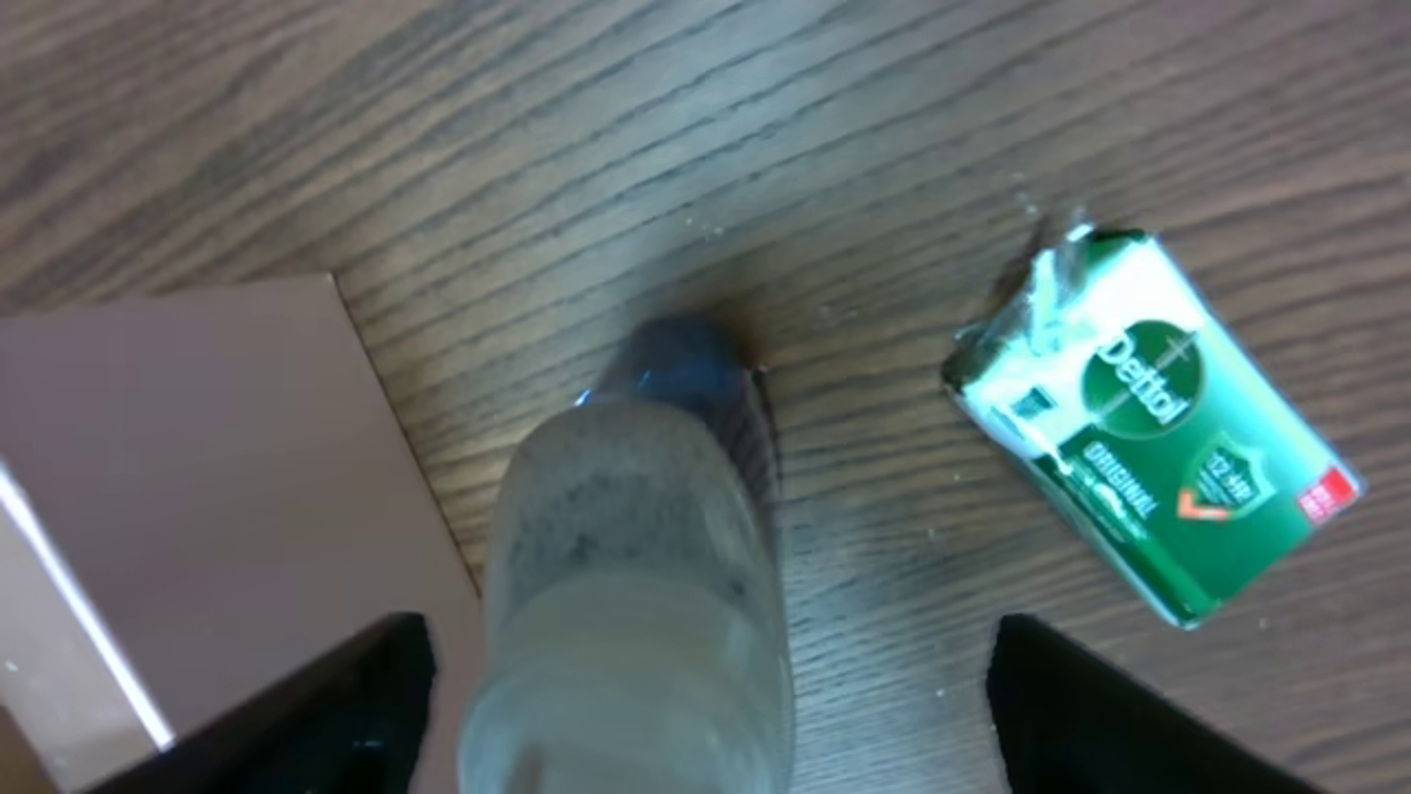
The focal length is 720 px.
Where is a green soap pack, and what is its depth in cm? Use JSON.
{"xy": [1105, 378], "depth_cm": 16.6}
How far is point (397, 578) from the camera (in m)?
0.187
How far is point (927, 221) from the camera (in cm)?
18.8
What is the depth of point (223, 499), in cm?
14.3
